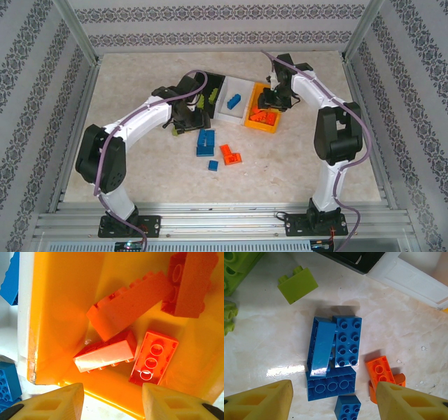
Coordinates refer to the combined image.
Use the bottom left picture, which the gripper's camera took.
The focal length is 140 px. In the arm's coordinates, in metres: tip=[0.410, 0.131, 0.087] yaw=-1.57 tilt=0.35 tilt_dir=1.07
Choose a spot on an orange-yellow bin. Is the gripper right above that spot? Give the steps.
Orange-yellow bin: pixel (59, 304)
Where the gripper would land: (125, 363)
Offset right in the image ≈ -0.043 m
Offset up in the image ≈ 0.056 m
Image right, in the arm's axes = (cos(yaw), sin(yaw)) = (cos(-1.57), sin(-1.57)) = (0.001, -1.000)
Image up, in the arm's axes = (-sin(yaw), cos(yaw)) = (1.000, 0.001)
Move = offset right * image right + offset up * image up = -0.043 * (0.001, -1.000) + 0.056 * (1.000, 0.001) = (0.056, 0.043) m
Target = tip + move = (0.410, 0.131) + (0.056, 0.043) = (0.466, 0.174) m
Length of the move = sqrt(0.056^2 + 0.043^2) = 0.071 m
Lined up (within 0.02 m)? 0.071 >= 0.02, so no
